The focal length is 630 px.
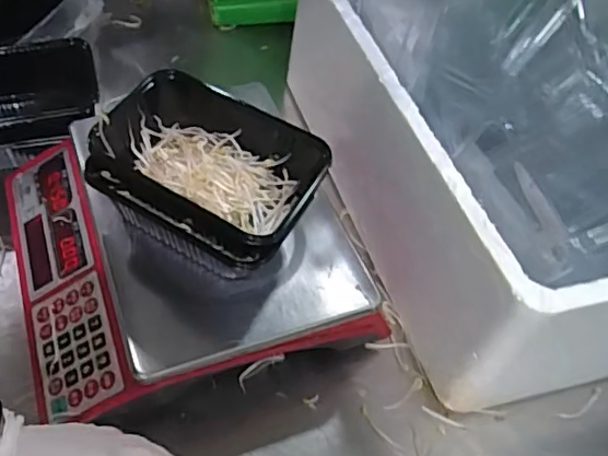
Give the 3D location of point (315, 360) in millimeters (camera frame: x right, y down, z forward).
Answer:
(9, 130, 649)

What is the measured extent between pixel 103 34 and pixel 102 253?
481mm

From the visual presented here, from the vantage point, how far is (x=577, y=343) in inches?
21.51

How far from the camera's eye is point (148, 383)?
19.81 inches

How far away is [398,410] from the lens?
623 millimetres

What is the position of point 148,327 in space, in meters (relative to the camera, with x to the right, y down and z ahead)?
(-0.131, 0.084, 0.524)

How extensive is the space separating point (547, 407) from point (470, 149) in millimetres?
276

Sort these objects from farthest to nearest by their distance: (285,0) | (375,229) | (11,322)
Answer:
(285,0) > (375,229) > (11,322)

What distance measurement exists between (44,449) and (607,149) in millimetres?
492

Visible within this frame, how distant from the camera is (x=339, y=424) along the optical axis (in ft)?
1.991

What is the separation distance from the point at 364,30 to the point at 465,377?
0.334 m

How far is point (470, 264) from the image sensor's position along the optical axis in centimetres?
52.2

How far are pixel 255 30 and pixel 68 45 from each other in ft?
0.997

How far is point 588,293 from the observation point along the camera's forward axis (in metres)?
0.479

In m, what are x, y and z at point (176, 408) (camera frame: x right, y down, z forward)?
(-0.126, 0.176, 0.621)

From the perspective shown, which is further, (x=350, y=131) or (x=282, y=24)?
(x=282, y=24)

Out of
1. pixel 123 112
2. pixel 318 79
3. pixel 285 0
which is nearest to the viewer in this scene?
pixel 123 112

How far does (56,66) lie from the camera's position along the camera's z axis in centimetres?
70.0

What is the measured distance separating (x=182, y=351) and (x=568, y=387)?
1.217 feet

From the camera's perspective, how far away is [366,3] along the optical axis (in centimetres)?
64.2

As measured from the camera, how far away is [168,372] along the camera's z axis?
0.505 meters

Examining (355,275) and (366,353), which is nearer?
(355,275)
